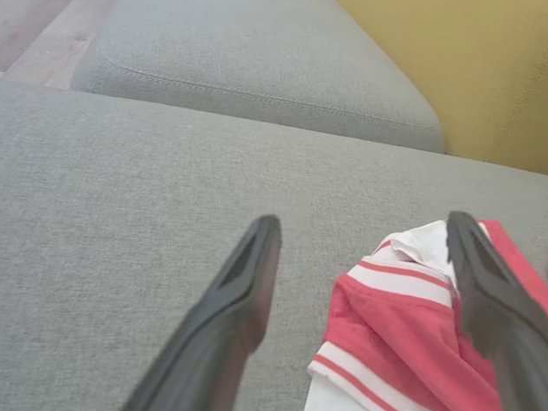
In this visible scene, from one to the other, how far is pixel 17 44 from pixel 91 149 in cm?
118.7

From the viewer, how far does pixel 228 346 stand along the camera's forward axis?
2.99 inches

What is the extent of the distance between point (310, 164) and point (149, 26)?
1.311 feet

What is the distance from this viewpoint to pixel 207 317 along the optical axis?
0.08 meters

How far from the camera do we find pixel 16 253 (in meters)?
0.24

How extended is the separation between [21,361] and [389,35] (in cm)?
103.2

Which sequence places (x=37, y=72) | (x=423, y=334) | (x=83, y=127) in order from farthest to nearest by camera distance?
(x=37, y=72)
(x=83, y=127)
(x=423, y=334)

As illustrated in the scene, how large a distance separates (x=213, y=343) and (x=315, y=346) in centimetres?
16.4

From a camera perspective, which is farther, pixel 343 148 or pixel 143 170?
pixel 343 148

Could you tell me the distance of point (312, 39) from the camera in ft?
2.44

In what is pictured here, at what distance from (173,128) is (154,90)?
0.665ft

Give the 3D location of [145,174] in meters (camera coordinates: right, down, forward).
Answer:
(-0.087, -0.022, 0.316)

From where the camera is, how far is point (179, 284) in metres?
0.24

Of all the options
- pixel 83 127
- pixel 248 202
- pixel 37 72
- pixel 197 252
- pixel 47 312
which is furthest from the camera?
pixel 37 72

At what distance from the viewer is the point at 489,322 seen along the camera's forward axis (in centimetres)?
7.4

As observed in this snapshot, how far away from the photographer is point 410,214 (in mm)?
338

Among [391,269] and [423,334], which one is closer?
[423,334]

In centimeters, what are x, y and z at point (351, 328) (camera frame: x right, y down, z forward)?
(4.1, 6.5, 22.2)

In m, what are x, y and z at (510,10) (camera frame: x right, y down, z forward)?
(0.375, -0.316, 0.610)

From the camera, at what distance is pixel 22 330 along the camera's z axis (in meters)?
0.21

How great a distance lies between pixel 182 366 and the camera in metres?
0.07

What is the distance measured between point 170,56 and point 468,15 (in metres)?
0.52

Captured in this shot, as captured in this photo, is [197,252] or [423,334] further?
[197,252]
